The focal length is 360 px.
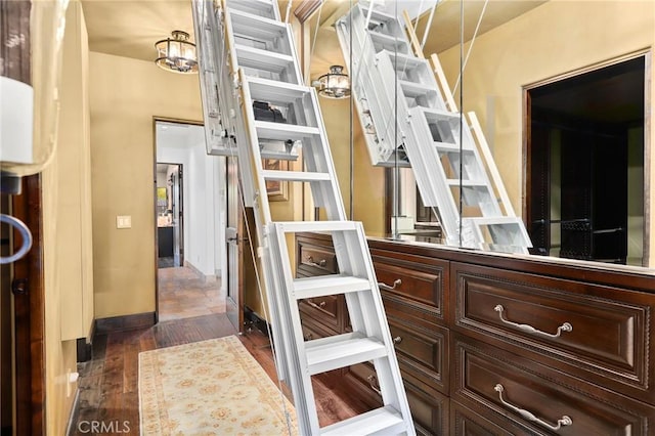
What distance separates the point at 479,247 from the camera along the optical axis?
5.47ft

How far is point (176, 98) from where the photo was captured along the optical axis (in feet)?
13.1

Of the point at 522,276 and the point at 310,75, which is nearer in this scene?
the point at 522,276

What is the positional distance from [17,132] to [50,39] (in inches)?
9.3

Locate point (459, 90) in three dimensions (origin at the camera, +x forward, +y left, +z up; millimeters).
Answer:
(2191, -798, 773)

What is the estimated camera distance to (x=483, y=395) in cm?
141

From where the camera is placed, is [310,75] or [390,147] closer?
[390,147]

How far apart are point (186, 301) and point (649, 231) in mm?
4877

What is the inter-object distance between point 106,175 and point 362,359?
353 cm

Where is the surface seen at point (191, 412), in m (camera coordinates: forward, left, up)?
(2.24, 0.84, -1.21)

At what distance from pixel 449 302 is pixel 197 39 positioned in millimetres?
2363

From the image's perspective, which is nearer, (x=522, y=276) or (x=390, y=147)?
(x=522, y=276)

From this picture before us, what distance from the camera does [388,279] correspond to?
1.92 m

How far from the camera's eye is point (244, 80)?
168 centimetres

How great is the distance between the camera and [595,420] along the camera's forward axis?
3.51 feet

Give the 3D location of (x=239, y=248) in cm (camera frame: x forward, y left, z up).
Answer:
(364, 88, -30)

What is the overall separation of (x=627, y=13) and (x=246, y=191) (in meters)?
1.93

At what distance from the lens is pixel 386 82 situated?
2590 millimetres

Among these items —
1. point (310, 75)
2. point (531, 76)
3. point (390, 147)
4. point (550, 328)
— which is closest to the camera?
point (550, 328)

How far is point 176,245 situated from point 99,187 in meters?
5.15

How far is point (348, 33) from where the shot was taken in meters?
2.90

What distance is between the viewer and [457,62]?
2.21 meters

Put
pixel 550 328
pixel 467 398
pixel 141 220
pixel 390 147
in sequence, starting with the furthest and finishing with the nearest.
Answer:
pixel 141 220 → pixel 390 147 → pixel 467 398 → pixel 550 328
